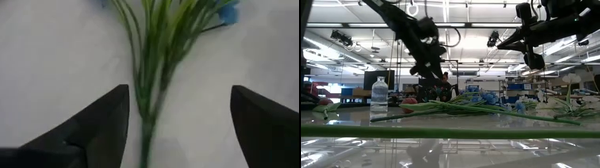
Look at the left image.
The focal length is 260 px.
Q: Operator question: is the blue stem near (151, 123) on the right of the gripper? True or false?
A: false
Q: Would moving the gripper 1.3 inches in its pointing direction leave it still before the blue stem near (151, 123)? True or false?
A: true
